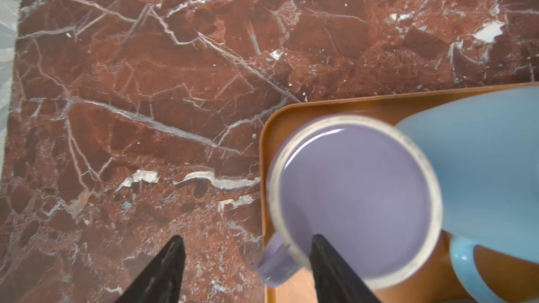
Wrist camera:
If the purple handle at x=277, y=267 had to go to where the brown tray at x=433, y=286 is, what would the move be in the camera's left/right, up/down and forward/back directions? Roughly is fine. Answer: Right: 123 mm / down: 34 mm / forward: 33 mm.
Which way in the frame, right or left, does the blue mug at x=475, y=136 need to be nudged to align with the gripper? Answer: Left.
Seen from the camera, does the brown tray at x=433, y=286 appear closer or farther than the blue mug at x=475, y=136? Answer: Farther.
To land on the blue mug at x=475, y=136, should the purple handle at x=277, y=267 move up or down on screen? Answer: Up.
